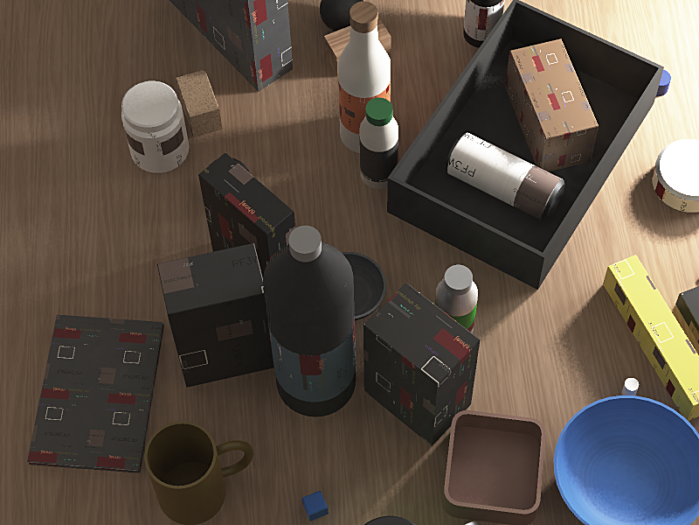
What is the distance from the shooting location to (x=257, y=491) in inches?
63.04

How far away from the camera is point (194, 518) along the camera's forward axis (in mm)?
1567

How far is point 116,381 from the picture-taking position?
1.655m

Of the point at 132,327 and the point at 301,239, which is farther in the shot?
the point at 132,327

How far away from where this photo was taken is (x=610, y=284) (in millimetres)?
1694

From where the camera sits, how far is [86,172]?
1.799m

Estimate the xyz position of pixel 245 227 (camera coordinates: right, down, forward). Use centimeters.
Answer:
(-11.0, -3.7, 159.0)

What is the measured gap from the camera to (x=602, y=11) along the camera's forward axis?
190.6 cm

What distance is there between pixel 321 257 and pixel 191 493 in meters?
0.287

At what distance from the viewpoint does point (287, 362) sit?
1540 mm

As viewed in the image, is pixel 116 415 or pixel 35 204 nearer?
pixel 116 415

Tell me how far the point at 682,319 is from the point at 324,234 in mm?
420

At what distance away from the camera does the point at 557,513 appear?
62.39 inches

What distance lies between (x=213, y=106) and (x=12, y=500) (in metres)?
0.516

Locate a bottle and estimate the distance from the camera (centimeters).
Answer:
(378, 143), 170.0 centimeters

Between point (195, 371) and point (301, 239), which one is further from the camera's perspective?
point (195, 371)

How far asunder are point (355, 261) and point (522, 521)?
1.162 ft

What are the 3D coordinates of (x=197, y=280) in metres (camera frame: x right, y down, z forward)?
(-0.154, 0.018, 1.525)
